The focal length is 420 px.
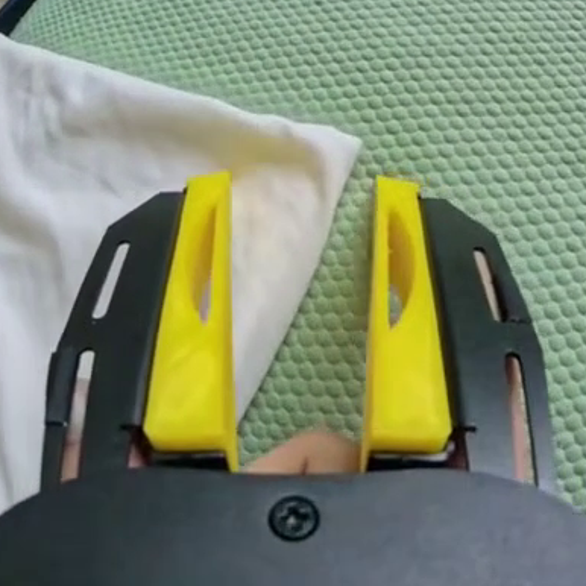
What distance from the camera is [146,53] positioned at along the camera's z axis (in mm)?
198

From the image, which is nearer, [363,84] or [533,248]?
[533,248]

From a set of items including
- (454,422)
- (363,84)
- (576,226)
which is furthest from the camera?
(363,84)

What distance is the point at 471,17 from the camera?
160mm

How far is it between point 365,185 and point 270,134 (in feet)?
0.143

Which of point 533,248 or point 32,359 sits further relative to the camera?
point 32,359

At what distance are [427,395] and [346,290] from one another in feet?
0.300

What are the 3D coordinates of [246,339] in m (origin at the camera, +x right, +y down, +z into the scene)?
(-0.017, 0.018, 0.161)

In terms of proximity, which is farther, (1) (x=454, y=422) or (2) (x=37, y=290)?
(2) (x=37, y=290)

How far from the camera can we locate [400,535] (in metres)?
0.051

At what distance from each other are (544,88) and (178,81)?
0.175 m

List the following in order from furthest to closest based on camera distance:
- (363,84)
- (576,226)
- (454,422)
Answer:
(363,84) > (576,226) > (454,422)

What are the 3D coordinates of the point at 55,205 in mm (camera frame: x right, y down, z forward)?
(-120, -39, 191)

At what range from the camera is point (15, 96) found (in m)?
0.184

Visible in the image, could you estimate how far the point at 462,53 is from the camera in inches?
6.28

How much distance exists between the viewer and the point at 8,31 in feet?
0.758

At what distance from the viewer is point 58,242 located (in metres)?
0.189

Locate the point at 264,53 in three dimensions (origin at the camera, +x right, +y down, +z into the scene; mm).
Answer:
(-15, -113, 180)

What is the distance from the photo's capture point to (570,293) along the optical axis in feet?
0.461

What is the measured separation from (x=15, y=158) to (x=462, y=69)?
9.05 inches

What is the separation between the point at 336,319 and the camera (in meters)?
0.160

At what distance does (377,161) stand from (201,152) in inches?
3.00

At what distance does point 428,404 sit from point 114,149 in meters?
0.177
